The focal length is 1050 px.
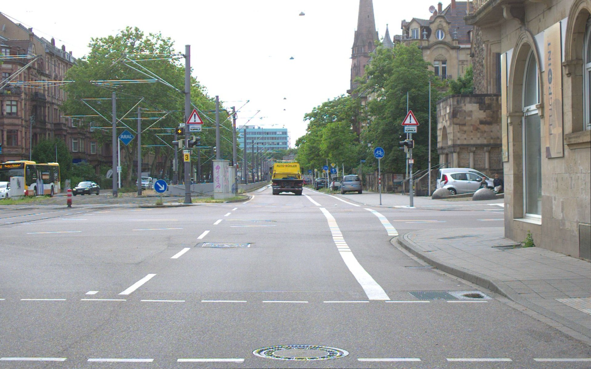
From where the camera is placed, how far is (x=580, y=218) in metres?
16.8

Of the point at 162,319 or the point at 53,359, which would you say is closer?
the point at 53,359

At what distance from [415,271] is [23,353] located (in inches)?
376

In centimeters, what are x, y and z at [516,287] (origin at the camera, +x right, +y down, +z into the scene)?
(282, 134, 1334)

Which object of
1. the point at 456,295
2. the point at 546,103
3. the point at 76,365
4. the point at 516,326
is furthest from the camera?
the point at 546,103

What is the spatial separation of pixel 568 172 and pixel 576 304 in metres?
5.97

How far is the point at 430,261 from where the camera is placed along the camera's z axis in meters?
19.5

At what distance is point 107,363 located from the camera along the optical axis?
8196mm

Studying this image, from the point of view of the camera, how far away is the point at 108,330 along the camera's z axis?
10.0 metres

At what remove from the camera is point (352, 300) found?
491 inches

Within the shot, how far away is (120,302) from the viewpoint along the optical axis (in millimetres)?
12122

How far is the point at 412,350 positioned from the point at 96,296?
5074mm

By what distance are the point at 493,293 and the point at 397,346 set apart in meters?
4.78

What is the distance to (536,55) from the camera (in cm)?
2041

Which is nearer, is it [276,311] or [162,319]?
[162,319]

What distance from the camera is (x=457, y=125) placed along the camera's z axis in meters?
73.9

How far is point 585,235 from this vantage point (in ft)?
54.2

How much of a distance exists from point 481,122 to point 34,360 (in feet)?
215

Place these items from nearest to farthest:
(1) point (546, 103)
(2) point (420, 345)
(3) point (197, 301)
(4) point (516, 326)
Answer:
(2) point (420, 345) < (4) point (516, 326) < (3) point (197, 301) < (1) point (546, 103)

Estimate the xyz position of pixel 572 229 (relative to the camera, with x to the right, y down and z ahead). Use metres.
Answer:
(4.56, 0.79, 17.22)

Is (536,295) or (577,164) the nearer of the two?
(536,295)

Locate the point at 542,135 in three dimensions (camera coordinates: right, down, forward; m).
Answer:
(4.95, -0.89, 20.95)

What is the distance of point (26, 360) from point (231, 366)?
1.64 m
